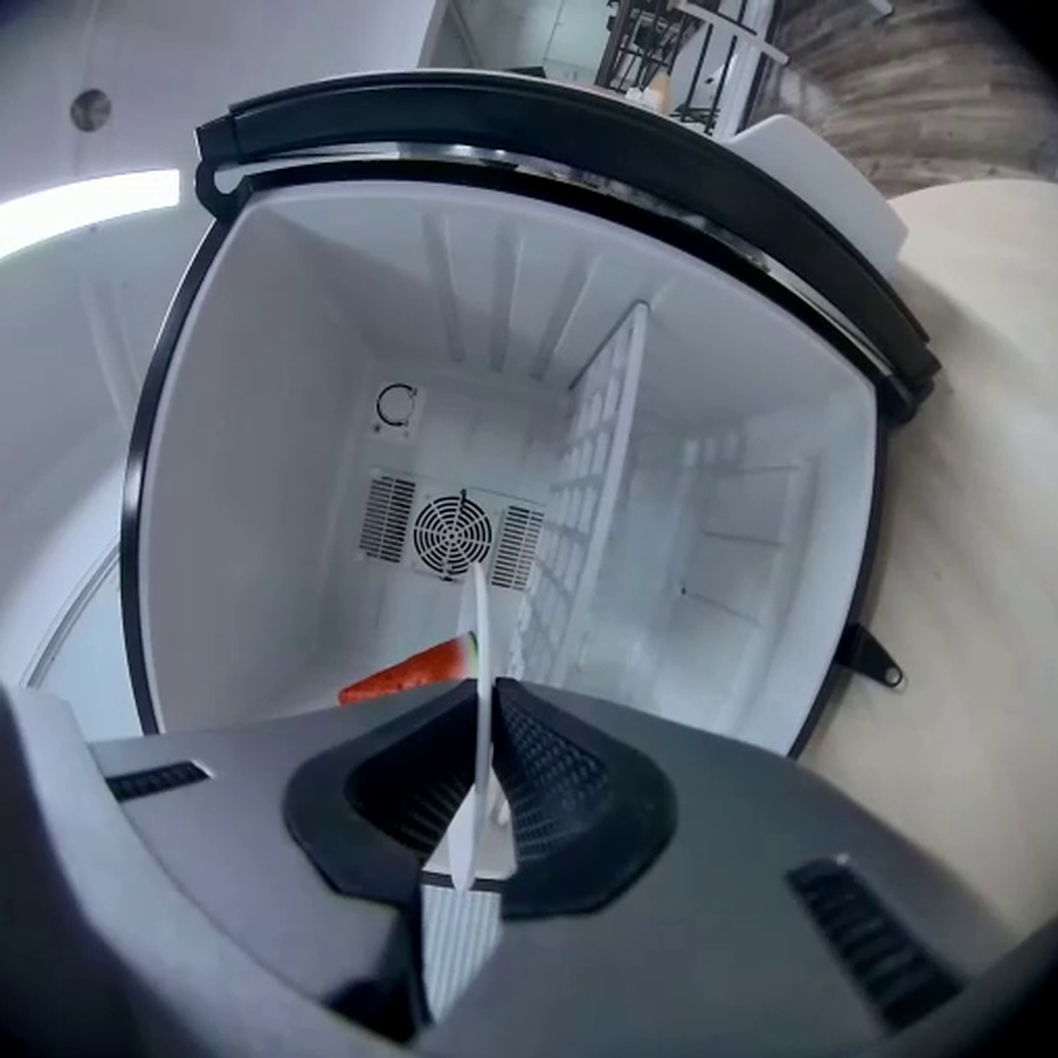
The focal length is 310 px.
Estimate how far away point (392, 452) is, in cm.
32.1
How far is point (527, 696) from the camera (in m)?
0.092
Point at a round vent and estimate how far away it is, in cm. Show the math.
Pixel: (448, 536)
Edge pixels: (423, 563), (479, 507)
Apparent span = sqrt((479 - 423)^2 + (563 - 507)^2) = 79 px
Real span ≈ 8.3 cm
Distance = focal length * real span / apparent span = 310 * 8.3 / 79 = 32.6 cm
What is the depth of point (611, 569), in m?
0.340
